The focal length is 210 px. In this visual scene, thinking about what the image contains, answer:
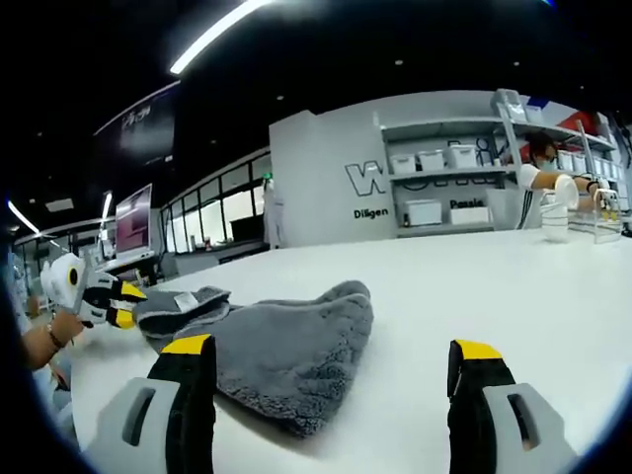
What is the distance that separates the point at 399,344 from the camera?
7.72 inches

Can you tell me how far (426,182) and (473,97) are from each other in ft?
5.358

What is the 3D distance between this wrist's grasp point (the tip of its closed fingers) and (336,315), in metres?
0.075

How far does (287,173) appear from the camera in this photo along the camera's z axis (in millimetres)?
2924

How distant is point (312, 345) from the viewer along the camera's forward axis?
6.65 inches

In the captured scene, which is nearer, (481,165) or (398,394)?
(398,394)

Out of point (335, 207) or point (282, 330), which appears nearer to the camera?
point (282, 330)

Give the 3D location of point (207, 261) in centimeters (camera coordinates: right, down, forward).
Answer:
(-144.7, 17.4, 221.8)

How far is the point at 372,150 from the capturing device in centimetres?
257.6

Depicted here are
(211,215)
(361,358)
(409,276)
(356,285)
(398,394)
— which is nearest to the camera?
(398,394)

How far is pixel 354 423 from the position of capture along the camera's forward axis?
0.347ft

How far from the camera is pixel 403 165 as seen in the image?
2.032 metres

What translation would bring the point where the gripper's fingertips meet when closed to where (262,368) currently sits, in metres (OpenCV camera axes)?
(-0.065, 0.045, 0.016)

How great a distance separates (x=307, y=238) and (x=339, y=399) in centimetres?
290.1

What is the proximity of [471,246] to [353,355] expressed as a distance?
0.638 meters

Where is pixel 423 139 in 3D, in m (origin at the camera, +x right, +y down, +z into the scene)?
(1.238, -1.399, 2.280)

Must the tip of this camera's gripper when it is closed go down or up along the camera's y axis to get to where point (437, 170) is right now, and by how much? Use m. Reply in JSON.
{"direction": "up", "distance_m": 0.830}

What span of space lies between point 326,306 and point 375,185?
2647mm

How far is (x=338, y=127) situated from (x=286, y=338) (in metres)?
3.089

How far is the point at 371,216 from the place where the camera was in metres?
2.729

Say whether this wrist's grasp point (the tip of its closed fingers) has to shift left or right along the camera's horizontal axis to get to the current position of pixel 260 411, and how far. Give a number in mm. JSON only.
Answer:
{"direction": "left", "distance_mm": 56}

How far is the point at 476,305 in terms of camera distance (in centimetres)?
22.9

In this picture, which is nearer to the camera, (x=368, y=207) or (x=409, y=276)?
(x=409, y=276)

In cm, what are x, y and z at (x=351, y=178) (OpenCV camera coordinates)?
(31.0, -93.4, 274.4)

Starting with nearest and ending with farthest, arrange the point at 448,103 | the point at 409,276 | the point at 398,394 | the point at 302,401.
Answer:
1. the point at 302,401
2. the point at 398,394
3. the point at 409,276
4. the point at 448,103

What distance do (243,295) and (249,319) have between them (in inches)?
8.79

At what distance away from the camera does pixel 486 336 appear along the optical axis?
16.0 cm
